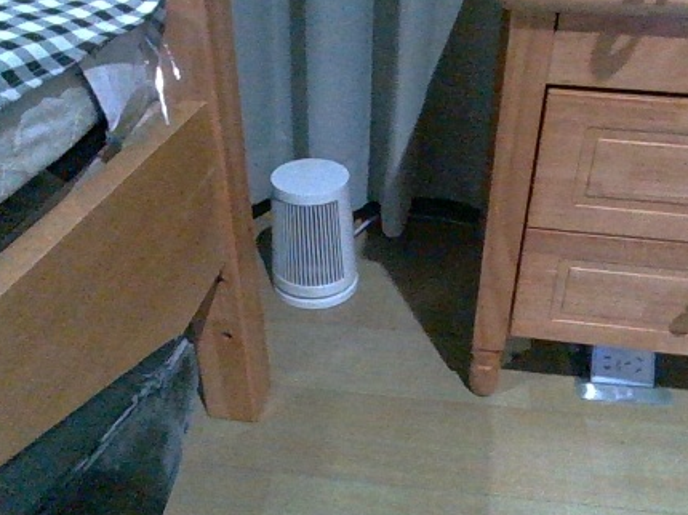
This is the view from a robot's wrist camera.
Q: What's the depth of the surface at [584, 455] in this frame?
A: 706 mm
Q: Please estimate how far the surface at [176, 407] lies from the surface at [666, 403].
A: 791 mm
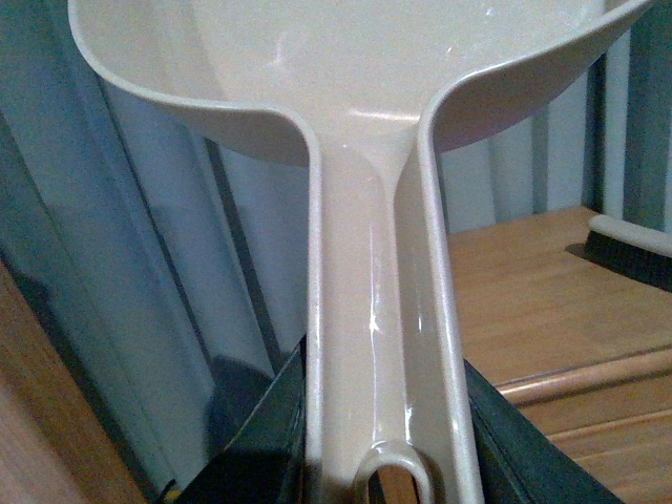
Q: What's the depth of the beige dustpan @ [357, 74] in this frame?
A: 179 mm
Q: Please estimate how far the surface at [76, 399] lies from the beige dustpan @ [357, 74].
A: 365 mm
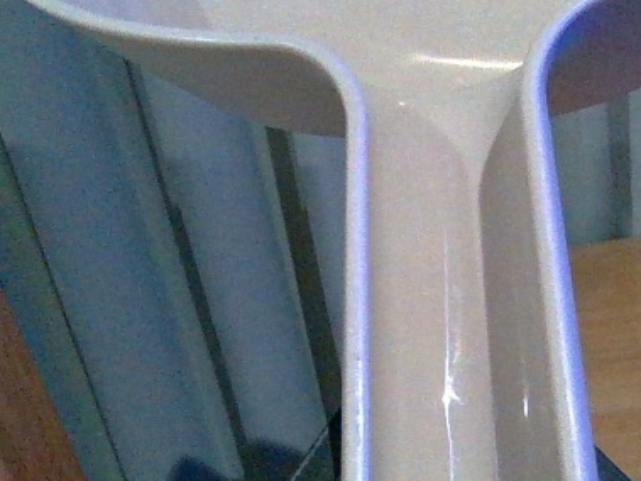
Q: What's the depth of the surface at [393, 24] in this frame?
A: 181 mm
Q: Please estimate how far the surface at [384, 21] lies from the surface at [421, 336].
A: 114 mm
